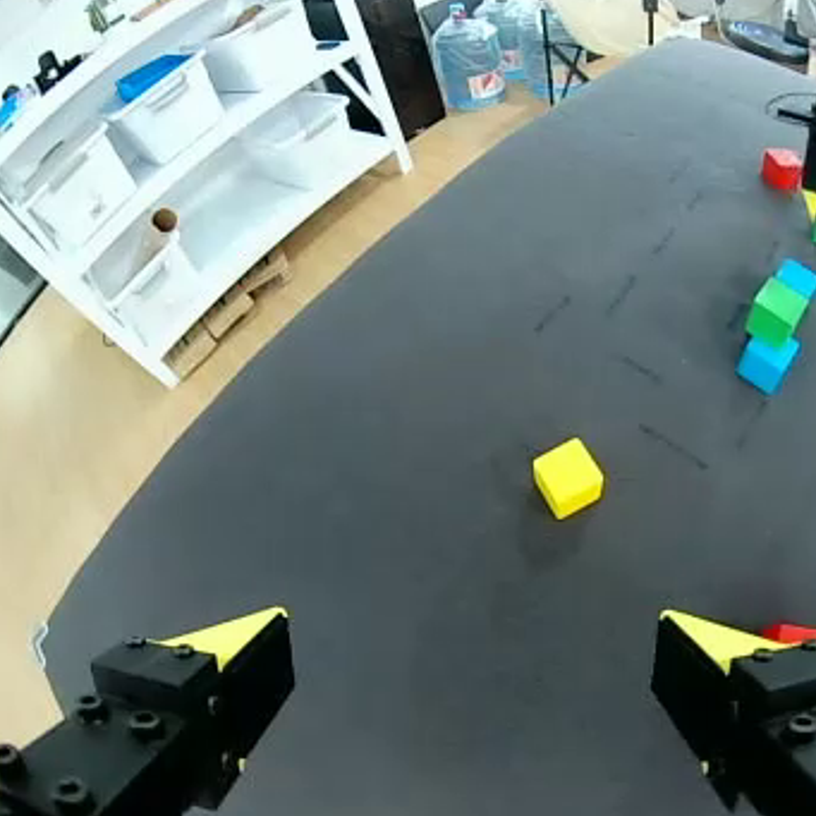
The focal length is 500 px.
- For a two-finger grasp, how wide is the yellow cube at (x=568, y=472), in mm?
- It's about 34 mm across.
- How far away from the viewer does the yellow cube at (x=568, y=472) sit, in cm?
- It's 27.7 cm away.
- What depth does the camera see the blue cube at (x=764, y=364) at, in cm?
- Approximately 28.5 cm.
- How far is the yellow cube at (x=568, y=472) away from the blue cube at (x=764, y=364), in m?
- About 0.152 m apart.
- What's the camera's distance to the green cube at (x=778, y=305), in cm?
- 26.4 cm from the camera.
